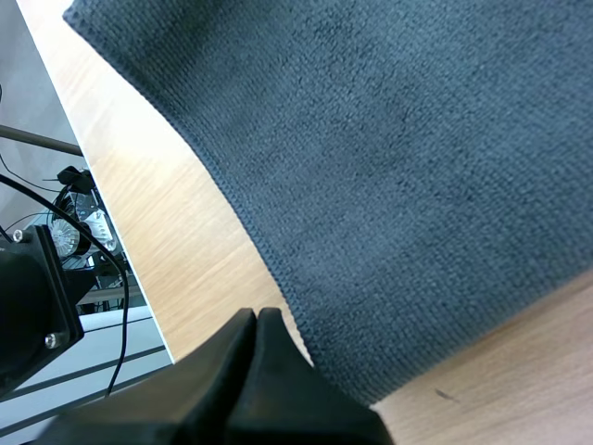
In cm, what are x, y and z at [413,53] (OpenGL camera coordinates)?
(3.6, 5.5, -11.5)

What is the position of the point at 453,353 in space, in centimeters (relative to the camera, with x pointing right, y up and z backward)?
(4.5, -3.7, -10.4)

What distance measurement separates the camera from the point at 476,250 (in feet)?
0.33

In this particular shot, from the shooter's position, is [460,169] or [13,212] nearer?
[460,169]

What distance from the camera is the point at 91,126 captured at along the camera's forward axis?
0.667 ft

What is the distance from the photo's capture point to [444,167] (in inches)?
4.22

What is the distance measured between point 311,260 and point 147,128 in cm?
12.2

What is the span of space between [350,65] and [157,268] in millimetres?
128

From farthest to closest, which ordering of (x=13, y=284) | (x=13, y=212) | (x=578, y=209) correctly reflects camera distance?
(x=13, y=212) → (x=13, y=284) → (x=578, y=209)

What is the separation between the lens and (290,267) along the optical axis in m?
0.12

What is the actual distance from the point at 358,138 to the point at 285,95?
3.3 cm

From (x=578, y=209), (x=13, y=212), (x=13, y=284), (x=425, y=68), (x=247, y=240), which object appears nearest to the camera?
(x=578, y=209)

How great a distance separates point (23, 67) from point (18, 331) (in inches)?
73.01

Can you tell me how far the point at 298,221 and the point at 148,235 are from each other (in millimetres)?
94

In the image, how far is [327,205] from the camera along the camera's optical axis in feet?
0.40

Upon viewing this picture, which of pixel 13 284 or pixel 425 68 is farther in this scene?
pixel 13 284

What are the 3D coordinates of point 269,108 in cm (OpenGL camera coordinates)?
(-1.2, 4.4, -13.4)

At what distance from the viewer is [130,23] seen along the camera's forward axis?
0.13m

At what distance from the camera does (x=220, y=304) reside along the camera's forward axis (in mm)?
161

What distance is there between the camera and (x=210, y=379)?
6.6cm

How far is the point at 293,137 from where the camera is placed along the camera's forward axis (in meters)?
0.13

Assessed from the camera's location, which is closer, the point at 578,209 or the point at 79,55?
the point at 578,209

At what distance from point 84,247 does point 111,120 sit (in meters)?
0.73
